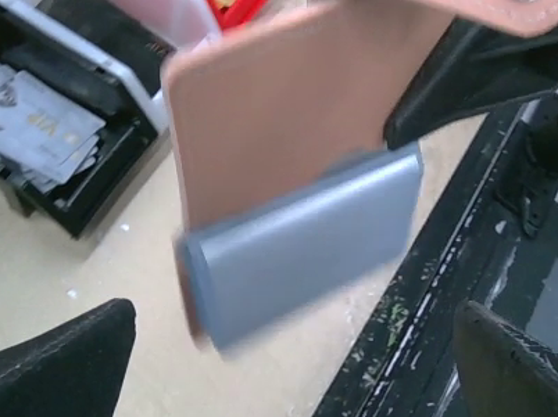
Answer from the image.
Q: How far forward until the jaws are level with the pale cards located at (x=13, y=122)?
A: 28.8 cm
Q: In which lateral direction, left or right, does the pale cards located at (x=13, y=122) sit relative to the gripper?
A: left
